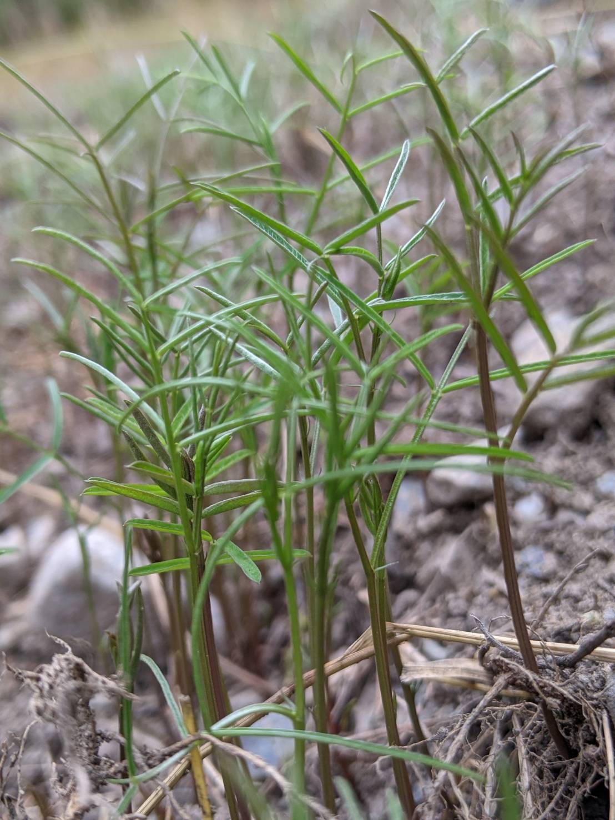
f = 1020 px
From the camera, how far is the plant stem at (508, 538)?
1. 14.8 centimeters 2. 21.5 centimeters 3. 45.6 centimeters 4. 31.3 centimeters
2
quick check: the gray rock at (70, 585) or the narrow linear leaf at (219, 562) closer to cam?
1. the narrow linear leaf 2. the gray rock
1
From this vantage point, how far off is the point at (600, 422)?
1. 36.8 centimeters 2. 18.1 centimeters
1
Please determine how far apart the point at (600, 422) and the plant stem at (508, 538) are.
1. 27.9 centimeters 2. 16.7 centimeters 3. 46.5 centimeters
2
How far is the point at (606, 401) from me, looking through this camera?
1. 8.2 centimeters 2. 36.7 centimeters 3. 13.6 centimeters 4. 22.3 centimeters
2
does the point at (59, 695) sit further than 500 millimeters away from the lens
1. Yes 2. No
2
